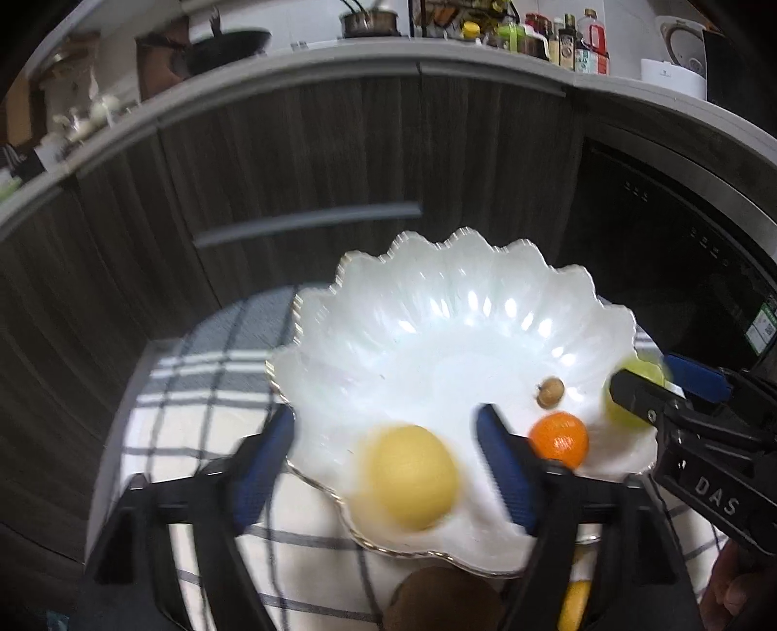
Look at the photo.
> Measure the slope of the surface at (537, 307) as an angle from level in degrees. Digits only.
49
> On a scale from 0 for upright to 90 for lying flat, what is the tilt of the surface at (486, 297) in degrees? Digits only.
45
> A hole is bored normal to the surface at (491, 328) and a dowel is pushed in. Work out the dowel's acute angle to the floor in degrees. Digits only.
67
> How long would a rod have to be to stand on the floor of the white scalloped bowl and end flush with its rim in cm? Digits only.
6.5
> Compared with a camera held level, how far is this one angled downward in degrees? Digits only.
42
